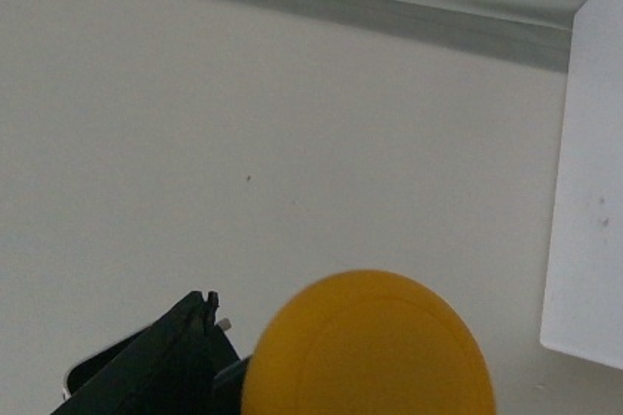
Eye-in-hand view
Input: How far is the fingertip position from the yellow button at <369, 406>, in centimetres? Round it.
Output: 3 cm
